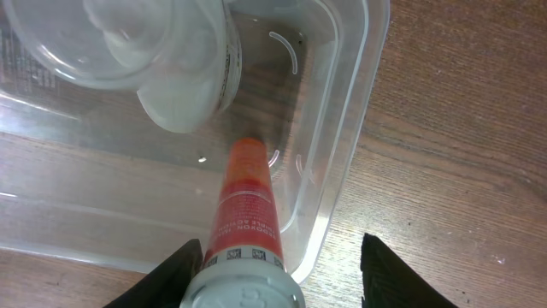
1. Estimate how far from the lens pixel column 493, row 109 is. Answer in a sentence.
From where the picture was taken, pixel column 493, row 109 is about 19.8 cm away.
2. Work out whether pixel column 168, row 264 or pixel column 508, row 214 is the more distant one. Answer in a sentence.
Between pixel column 168, row 264 and pixel column 508, row 214, the greater distance from the camera belongs to pixel column 508, row 214.
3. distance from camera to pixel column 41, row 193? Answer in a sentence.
The distance from the camera to pixel column 41, row 193 is 21.9 cm.
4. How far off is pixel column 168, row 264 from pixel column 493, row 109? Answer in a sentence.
Between pixel column 493, row 109 and pixel column 168, row 264, the distance is 23.4 cm.
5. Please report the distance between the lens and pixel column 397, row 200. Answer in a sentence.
From where the picture was taken, pixel column 397, row 200 is about 21.9 cm away.
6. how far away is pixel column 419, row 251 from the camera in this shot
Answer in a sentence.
Pixel column 419, row 251 sits 23.2 cm from the camera.
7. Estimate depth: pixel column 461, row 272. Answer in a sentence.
Pixel column 461, row 272 lies at roughly 23.8 cm from the camera.
